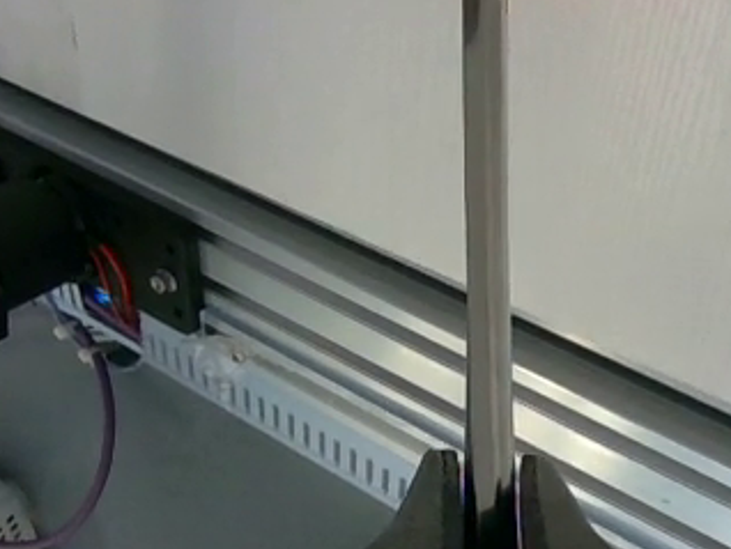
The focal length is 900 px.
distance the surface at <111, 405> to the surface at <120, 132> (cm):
19
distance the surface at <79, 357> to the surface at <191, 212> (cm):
21
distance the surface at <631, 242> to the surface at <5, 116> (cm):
38
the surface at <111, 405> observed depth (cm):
59
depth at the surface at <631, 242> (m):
0.31
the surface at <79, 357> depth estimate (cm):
63
